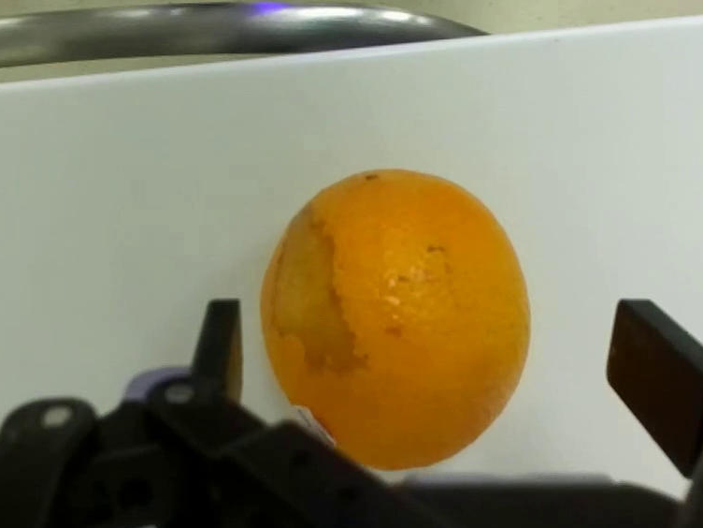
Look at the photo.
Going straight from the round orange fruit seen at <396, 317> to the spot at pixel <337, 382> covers 2.5 centimetres.
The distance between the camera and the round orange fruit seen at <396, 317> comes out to 18.1 centimetres.
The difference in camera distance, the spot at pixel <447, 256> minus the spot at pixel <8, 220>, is -6.5 centimetres.
